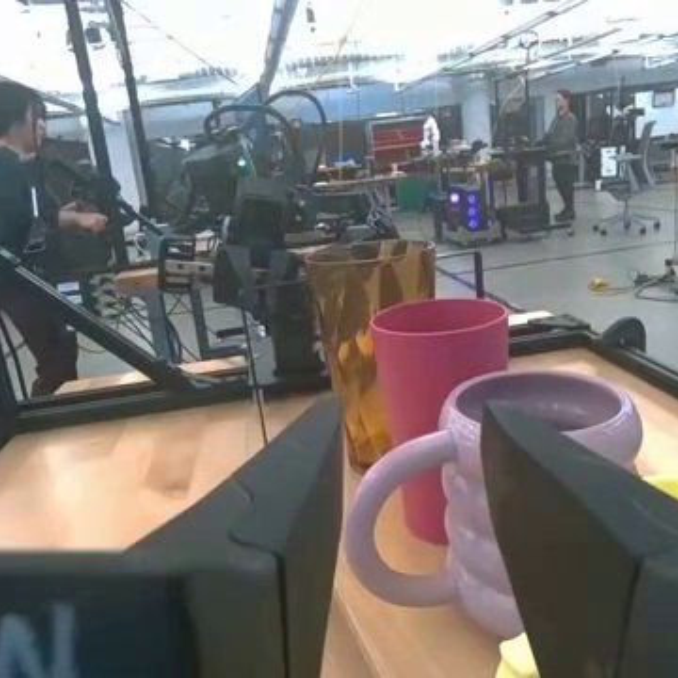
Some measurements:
Along where the gripper points, the separation between its tips and the amber tumbler located at <370, 275> is 12.8in.
Along the tool axis, the red cup located at <441, 338> sits beyond the tool tip by 8.9in.
The left-right offset of the red cup located at <441, 338> with respect to the end effector is 1.7in to the right.
